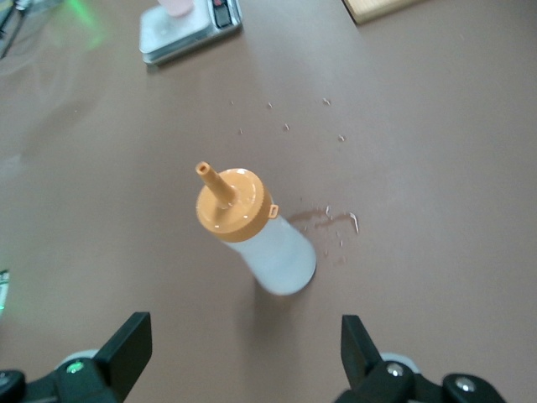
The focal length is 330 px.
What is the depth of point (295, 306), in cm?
33.9
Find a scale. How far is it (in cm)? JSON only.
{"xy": [169, 37], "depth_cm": 59.2}
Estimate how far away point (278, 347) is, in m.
0.325
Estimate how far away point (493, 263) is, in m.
0.302
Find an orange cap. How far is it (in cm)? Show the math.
Location: (236, 207)
Endpoints: (197, 202), (271, 202)
Size in the image = 271 - 197 = 74 px
Actual size ≈ 5.2 cm
Distance from the camera = focal length * actual size / size in the image = 330 * 5.2 / 74 = 23.2 cm
